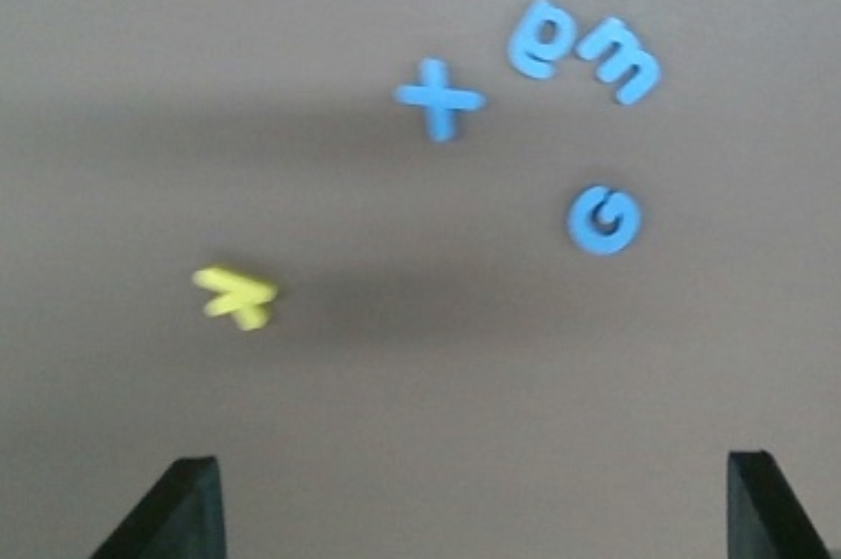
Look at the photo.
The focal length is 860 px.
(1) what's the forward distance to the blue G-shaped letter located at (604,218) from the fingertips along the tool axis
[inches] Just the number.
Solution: 9.6
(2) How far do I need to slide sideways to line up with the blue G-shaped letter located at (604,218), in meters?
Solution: 0.047 right
